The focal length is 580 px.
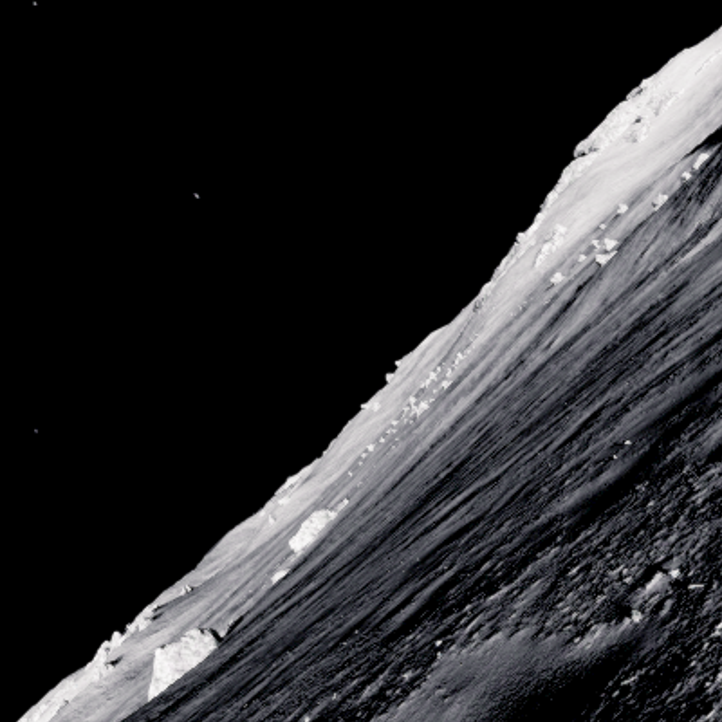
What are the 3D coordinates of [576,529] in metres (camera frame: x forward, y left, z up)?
(4.08, -1.56, -1.23)

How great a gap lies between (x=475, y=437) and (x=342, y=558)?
743cm

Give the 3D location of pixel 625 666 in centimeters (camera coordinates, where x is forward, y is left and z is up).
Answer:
(209, -100, -116)

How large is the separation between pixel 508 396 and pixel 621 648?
31.2 meters

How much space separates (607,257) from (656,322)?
39946mm

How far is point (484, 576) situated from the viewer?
4732 mm

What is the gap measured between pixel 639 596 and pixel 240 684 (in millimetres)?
9865

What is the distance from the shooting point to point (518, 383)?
116 ft

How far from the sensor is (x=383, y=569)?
1032 centimetres

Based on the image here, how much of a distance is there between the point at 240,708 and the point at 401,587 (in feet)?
10.2

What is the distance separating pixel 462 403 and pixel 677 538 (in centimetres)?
5762

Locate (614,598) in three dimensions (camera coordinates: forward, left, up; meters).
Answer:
(2.65, -1.20, -1.13)

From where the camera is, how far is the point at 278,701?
6.27 meters

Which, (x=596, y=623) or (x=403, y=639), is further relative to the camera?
(x=403, y=639)

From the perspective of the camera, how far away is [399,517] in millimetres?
19016

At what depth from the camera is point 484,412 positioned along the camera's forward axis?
37229mm

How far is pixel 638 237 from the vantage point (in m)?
41.4

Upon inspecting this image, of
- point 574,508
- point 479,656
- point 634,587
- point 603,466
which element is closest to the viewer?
point 634,587

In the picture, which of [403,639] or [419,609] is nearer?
[403,639]

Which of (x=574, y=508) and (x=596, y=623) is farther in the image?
(x=574, y=508)

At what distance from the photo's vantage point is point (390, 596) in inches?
282

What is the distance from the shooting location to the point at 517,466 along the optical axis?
374 inches

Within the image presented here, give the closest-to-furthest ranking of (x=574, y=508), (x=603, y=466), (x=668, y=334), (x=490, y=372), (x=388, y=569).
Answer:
(x=574, y=508) → (x=603, y=466) → (x=388, y=569) → (x=668, y=334) → (x=490, y=372)
